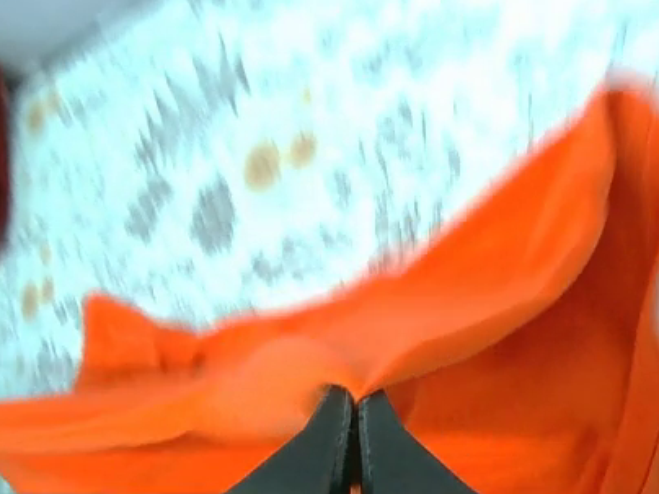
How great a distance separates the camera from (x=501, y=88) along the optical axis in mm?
346

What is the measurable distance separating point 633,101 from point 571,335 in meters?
0.110

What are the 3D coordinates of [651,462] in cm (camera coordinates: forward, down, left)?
(25.6, 9.1, -13.6)

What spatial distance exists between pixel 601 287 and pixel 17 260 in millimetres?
627

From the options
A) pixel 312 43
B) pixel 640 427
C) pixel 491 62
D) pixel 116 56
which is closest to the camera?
pixel 640 427

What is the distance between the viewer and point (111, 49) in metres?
0.636

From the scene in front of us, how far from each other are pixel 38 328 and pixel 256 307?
326mm

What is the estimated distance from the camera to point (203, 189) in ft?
1.661

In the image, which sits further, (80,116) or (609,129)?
(80,116)

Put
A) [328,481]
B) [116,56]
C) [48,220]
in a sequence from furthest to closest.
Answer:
[48,220] > [116,56] > [328,481]

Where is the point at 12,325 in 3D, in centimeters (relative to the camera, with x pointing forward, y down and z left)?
(69.8, 8.5, 34.1)

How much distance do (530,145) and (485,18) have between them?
82 millimetres

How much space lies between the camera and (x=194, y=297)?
0.493 m

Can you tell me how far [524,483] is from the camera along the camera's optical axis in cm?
29.1

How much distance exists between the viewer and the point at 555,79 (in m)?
0.326

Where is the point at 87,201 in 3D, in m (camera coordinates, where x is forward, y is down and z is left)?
(0.624, -0.042, 0.229)

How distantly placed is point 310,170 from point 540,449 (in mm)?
231

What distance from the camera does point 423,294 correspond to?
1.122 feet

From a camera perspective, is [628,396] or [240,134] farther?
[240,134]

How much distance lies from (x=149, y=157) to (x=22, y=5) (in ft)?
0.777

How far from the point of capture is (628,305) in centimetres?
27.8

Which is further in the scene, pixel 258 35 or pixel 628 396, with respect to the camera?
pixel 258 35

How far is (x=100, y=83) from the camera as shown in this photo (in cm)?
64.1
